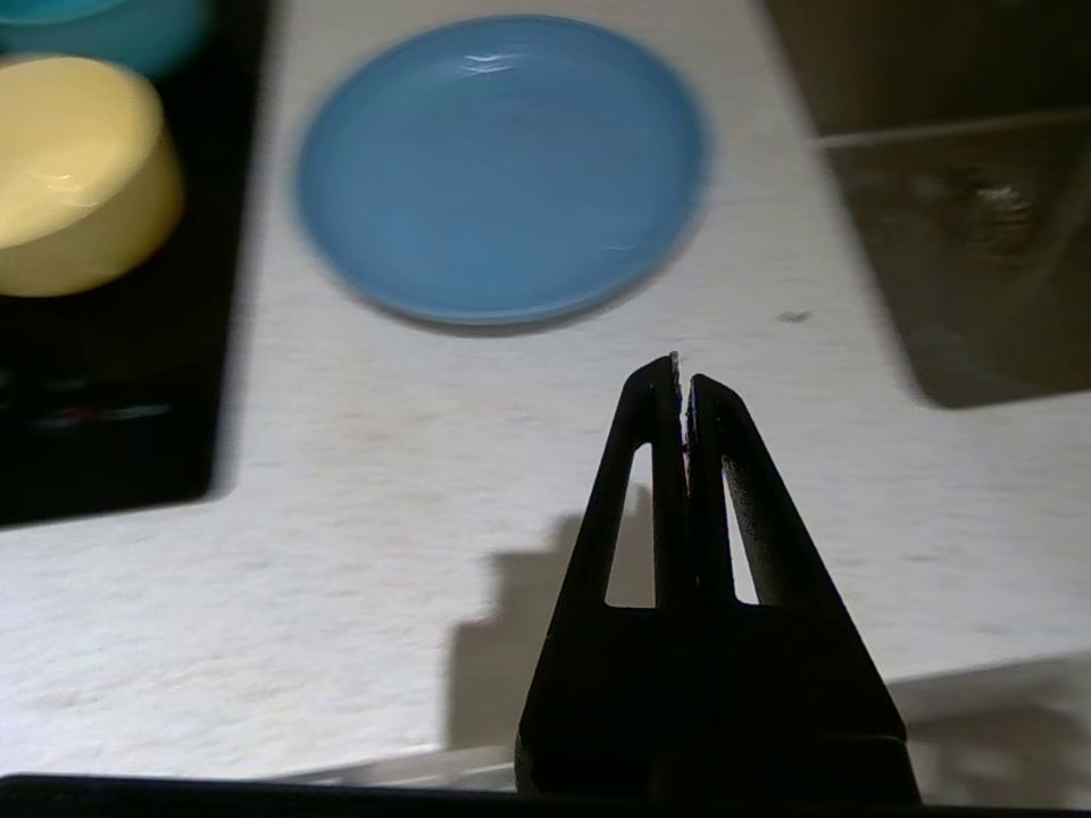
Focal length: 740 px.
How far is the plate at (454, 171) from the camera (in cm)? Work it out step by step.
Physical size ≈ 20.3 cm
Edge pixels: (298, 171), (706, 171)
Apparent size = 706 − 298 = 408 px
Depth = focal length × physical size ÷ apparent size = 740 × 20.3 ÷ 408 = 36.8 cm
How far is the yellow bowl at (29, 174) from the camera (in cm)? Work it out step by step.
Physical size ≈ 11.4 cm
Edge pixels: (29, 57), (29, 297)
Apparent size = 297 − 57 = 240 px
Depth = focal length × physical size ÷ apparent size = 740 × 11.4 ÷ 240 = 35.1 cm
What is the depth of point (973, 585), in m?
0.271
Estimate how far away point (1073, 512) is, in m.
0.284
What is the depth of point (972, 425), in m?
0.304
